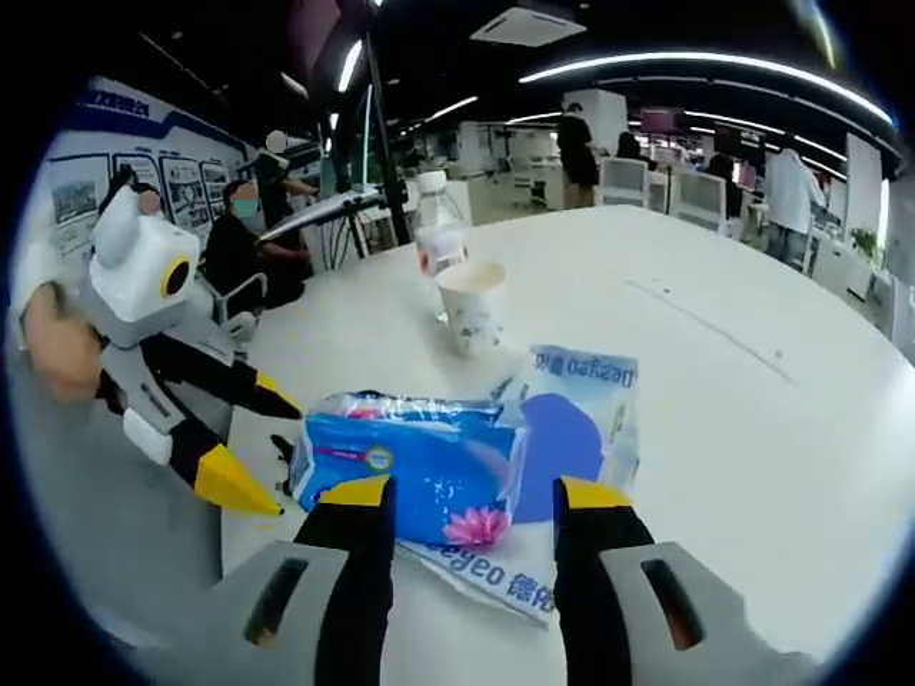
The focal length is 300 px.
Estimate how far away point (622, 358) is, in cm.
23.1
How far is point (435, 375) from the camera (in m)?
0.293
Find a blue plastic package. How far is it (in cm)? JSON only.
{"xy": [452, 453], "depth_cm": 16.7}
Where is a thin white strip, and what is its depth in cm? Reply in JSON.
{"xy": [475, 99], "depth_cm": 390.8}
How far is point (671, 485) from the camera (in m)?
0.161
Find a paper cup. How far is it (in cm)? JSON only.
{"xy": [472, 286], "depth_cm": 26.0}
